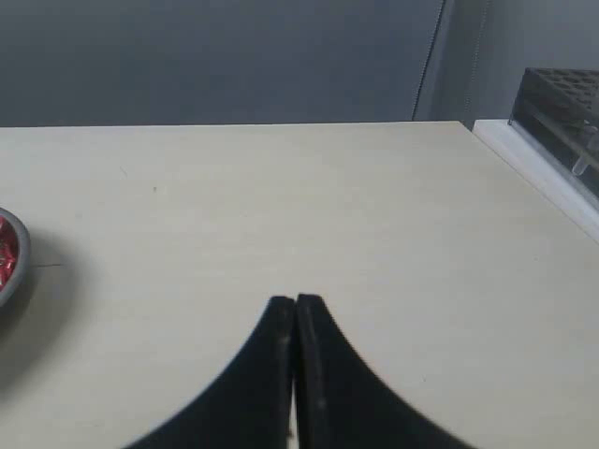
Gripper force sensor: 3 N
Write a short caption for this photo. Mostly empty pale tabletop
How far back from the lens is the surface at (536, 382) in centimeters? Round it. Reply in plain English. Somewhere near 33 centimetres.
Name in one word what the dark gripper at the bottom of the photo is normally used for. Grasping
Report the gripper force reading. 3 N
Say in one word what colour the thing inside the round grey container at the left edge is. Red
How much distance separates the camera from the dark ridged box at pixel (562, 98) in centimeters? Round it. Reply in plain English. Close to 56 centimetres.
